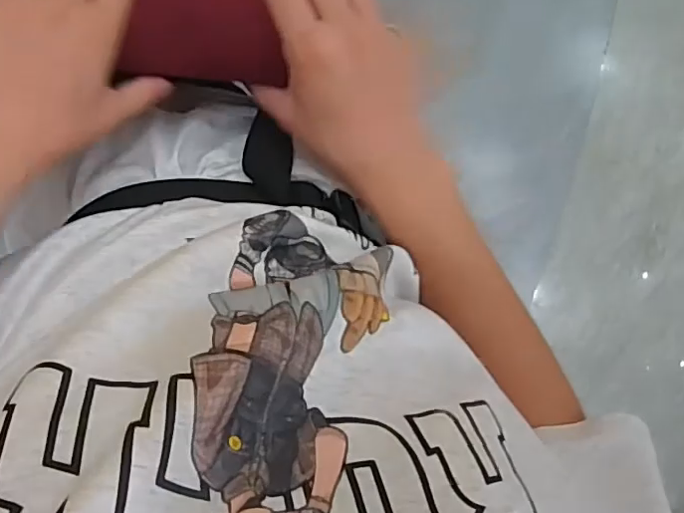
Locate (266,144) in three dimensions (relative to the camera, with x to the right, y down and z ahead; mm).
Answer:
(-47, -71, 381)

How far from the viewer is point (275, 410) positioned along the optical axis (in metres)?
0.224

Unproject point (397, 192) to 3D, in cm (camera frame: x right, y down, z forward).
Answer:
(3.2, -3.7, 35.1)

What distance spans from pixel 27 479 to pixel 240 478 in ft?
0.233

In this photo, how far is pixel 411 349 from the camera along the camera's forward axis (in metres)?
0.301

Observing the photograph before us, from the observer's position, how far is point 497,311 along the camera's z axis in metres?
0.366

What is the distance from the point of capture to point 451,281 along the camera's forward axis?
1.172ft

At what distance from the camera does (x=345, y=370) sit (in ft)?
0.865

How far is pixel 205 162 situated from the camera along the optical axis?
37.9cm

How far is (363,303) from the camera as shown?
0.274 m

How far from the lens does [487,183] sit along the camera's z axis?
165.0cm

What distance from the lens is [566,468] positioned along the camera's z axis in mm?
281

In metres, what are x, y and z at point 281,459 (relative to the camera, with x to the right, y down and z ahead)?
(-0.020, 0.072, 0.210)
